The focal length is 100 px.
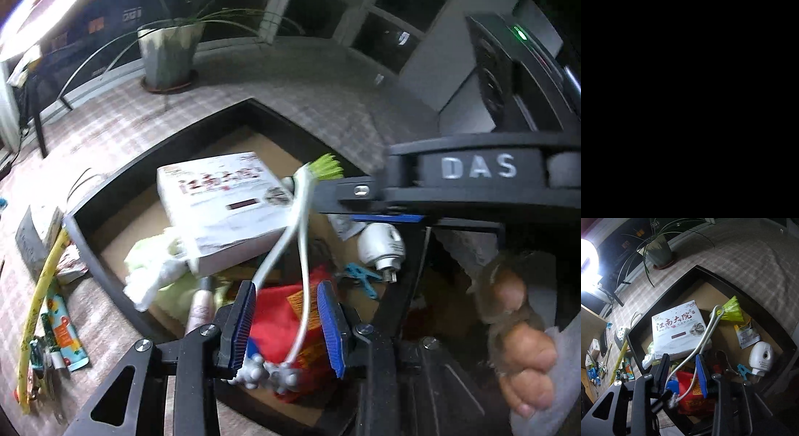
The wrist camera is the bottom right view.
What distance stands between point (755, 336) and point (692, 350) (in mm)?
152

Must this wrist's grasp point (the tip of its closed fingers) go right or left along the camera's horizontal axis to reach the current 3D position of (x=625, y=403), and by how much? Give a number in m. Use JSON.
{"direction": "left", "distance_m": 0.037}

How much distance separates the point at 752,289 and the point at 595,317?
70.3 cm

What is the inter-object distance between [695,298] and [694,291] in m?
0.027

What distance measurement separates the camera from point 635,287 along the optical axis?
17.64 inches

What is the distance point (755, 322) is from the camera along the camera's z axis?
22.4 cm

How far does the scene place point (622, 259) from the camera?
391 mm

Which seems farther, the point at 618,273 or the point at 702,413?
the point at 618,273

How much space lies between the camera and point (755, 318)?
219 mm

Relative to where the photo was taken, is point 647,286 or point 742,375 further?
point 647,286

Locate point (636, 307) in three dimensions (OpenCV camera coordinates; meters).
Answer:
(-0.224, -0.085, 0.390)

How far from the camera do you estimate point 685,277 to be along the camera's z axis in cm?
29.3

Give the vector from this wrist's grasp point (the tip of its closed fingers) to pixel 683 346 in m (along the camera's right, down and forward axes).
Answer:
(-0.004, -0.001, 0.078)

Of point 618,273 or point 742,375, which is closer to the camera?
point 742,375

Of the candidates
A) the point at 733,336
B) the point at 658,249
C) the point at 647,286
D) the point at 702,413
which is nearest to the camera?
the point at 702,413

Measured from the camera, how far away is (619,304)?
0.461 meters

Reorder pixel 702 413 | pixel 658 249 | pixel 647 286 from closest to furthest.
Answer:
pixel 702 413 < pixel 658 249 < pixel 647 286

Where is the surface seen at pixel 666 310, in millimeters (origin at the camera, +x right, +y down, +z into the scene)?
(-76, -55, 324)

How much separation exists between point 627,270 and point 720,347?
616 mm

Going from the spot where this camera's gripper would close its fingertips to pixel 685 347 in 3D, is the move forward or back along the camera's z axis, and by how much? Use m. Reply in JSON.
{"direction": "forward", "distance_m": 0.076}

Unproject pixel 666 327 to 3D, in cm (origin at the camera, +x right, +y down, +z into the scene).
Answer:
(-5.4, 0.2, 23.5)

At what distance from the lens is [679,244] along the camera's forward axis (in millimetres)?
463

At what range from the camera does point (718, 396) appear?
55mm

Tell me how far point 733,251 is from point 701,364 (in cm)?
45.7

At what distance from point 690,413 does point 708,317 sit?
0.785 ft

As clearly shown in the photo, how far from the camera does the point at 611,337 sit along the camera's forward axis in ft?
1.314

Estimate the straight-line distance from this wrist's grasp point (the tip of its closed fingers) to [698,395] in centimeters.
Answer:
10.9
